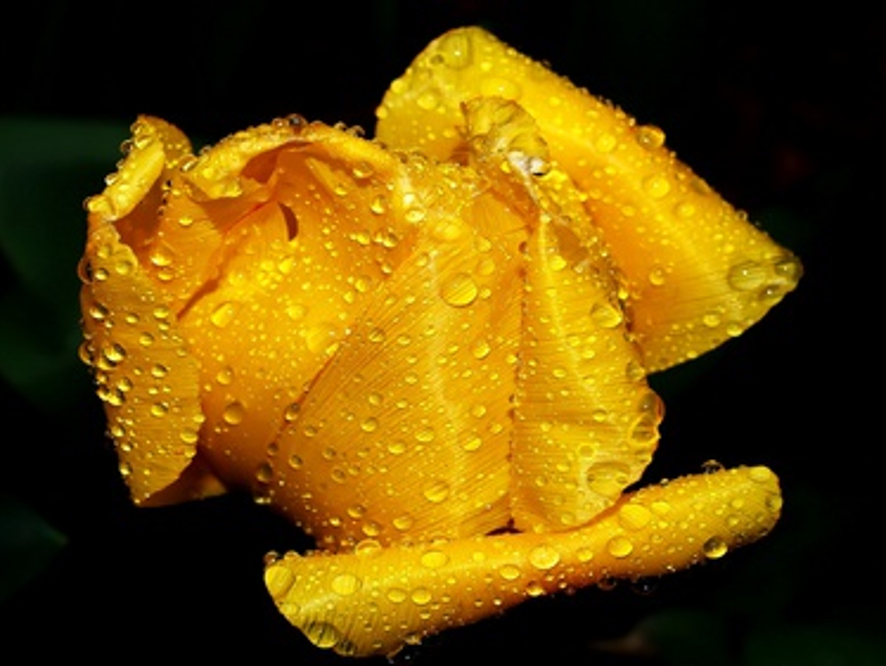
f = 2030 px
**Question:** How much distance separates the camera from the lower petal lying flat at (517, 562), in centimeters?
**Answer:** Maybe 20.0 centimeters.

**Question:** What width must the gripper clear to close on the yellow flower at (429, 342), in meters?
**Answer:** Something like 0.068 meters.

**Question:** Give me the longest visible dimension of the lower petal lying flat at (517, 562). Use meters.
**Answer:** My estimate is 0.050 meters.

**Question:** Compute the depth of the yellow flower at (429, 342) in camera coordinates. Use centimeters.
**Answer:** Depth: 19.6 centimeters.

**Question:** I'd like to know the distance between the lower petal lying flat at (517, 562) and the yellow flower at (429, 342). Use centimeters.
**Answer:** Straight line: 2.4 centimeters.

